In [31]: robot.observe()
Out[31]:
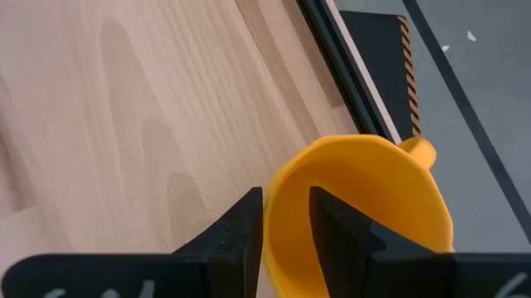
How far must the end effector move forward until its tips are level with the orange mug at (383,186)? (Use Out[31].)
31 millimetres

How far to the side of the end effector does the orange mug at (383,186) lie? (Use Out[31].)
right: 53 millimetres

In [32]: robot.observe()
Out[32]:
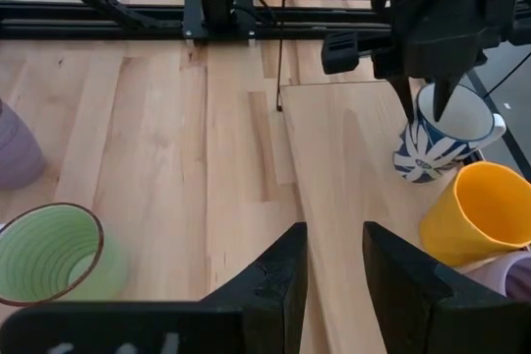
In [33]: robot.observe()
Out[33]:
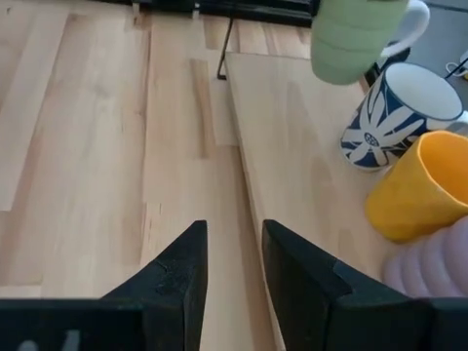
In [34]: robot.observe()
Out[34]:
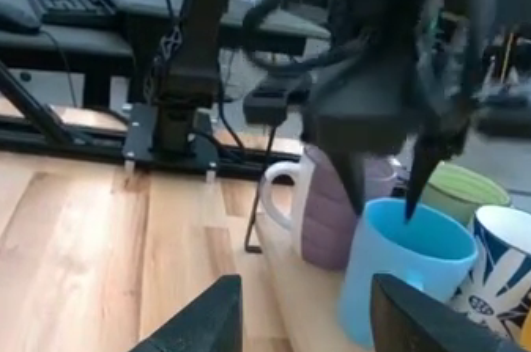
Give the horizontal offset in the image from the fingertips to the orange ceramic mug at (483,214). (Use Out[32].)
right: 181 millimetres

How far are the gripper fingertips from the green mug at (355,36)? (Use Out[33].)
288 millimetres

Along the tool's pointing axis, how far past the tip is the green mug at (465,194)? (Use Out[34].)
324 millimetres

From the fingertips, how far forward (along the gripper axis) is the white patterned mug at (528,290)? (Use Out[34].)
228 millimetres

